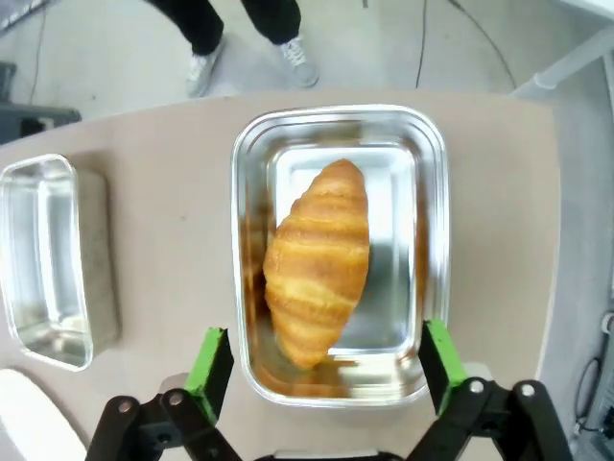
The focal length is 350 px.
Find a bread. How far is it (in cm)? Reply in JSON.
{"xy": [318, 262], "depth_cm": 20.6}
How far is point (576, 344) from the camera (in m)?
1.00
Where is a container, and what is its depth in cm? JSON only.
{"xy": [247, 250], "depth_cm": 21.5}
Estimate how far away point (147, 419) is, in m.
0.09
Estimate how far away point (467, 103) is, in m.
0.23
